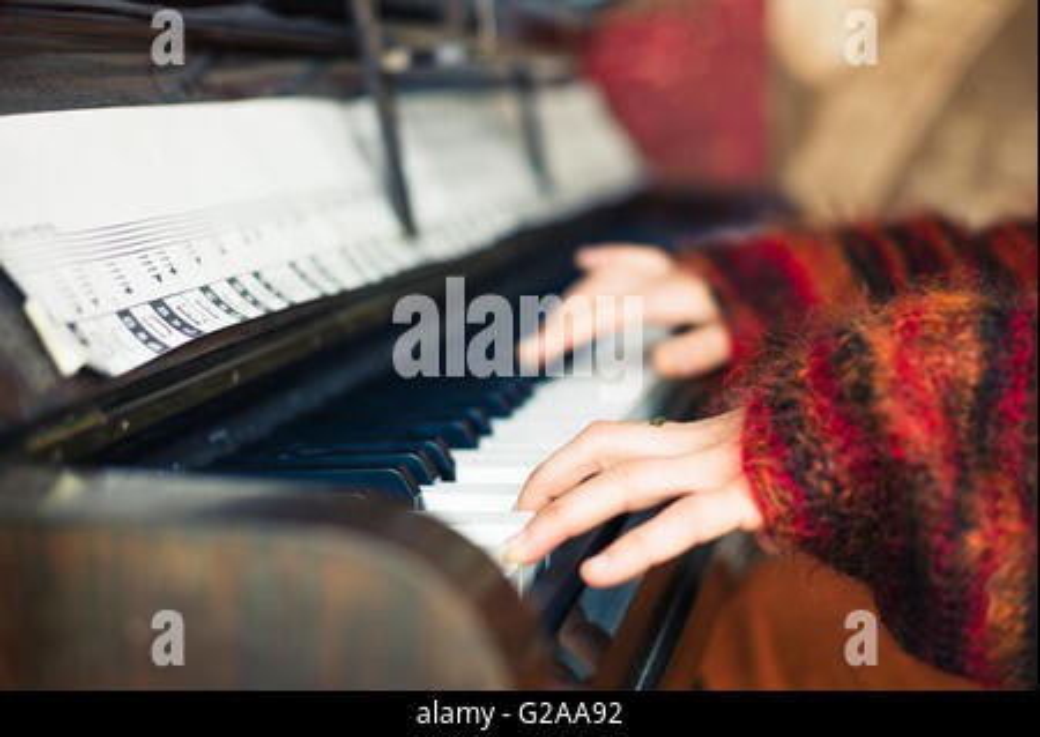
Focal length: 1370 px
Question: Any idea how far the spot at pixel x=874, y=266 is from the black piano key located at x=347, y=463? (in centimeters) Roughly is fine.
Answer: The straight-line distance between the spot at pixel x=874, y=266 and the black piano key located at x=347, y=463 is 38 centimeters.

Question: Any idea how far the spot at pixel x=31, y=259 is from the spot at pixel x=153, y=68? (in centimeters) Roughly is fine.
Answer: The straight-line distance between the spot at pixel x=31, y=259 and the spot at pixel x=153, y=68 is 18 centimeters.

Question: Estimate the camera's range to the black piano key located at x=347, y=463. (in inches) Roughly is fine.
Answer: Relative to the camera, the black piano key located at x=347, y=463 sits at a depth of 23 inches.

